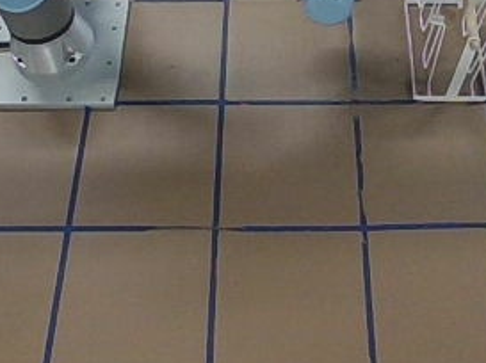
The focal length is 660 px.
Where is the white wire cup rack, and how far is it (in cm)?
(445, 63), 121.2 cm
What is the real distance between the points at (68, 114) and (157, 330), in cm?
42.7
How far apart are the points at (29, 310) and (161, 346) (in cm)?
21.3
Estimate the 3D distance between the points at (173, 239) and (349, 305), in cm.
29.7
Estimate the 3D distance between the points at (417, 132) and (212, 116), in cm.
36.2
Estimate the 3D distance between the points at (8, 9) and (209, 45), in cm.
36.0
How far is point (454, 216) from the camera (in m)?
1.07
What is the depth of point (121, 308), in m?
1.00
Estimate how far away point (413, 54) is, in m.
1.22
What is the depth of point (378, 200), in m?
1.08
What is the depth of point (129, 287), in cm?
101.6
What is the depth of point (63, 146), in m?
1.14
